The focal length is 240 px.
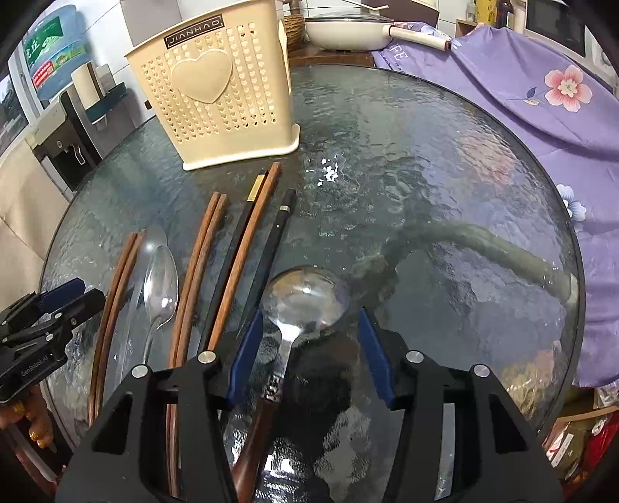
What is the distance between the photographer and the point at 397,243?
6.01 inches

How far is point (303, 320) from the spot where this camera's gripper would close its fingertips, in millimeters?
22

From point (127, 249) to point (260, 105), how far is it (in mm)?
177

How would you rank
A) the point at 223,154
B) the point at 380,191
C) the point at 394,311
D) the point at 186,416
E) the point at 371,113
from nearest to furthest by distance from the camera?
the point at 186,416
the point at 394,311
the point at 380,191
the point at 223,154
the point at 371,113

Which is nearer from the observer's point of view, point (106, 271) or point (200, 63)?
point (200, 63)

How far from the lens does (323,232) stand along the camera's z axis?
6.45 inches

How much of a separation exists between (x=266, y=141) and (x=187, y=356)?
0.642 feet

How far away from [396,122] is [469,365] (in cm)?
26.3

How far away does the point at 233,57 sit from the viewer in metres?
0.134

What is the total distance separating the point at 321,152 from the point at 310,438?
228mm

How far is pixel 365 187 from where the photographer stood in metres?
0.185

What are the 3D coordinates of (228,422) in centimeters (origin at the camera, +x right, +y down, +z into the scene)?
(-4.5, 9.5, 10.0)

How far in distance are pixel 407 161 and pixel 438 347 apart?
0.165 metres

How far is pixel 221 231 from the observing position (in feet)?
0.576

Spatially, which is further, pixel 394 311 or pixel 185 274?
pixel 185 274

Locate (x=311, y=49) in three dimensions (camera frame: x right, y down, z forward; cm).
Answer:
(0.6, -68.1, 59.6)

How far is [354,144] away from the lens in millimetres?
221

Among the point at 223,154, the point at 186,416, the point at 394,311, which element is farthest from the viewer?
the point at 223,154

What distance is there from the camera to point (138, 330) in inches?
5.28

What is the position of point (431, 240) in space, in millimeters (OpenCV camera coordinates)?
(85, -7, 151)

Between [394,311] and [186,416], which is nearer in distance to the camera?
[186,416]

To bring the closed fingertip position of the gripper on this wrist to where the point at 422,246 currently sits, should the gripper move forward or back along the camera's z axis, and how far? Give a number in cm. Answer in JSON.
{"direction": "forward", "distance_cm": 2.0}

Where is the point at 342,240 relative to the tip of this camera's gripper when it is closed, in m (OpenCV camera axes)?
(0.021, -0.043, 0.030)

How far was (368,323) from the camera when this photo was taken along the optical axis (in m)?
0.095

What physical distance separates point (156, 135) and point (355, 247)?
0.408 metres

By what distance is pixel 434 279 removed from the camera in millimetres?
135

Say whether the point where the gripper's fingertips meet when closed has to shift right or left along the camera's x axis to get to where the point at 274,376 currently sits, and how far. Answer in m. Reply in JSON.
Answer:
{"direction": "left", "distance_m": 0.018}
